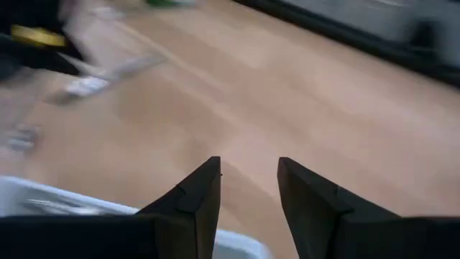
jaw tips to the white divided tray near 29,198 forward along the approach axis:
18.3 centimetres
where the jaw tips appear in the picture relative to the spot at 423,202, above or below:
above
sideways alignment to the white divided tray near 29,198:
left by 30.2 centimetres
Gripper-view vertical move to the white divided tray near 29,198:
down
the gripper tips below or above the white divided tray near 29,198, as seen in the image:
above
